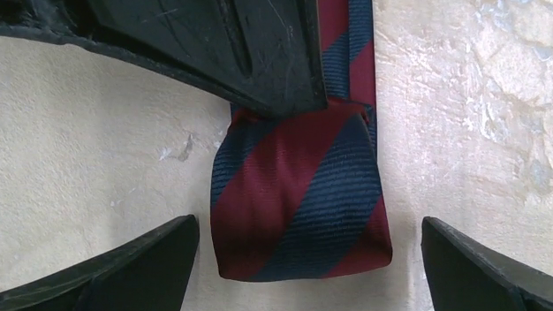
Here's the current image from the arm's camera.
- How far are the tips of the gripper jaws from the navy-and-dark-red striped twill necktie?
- 4 centimetres
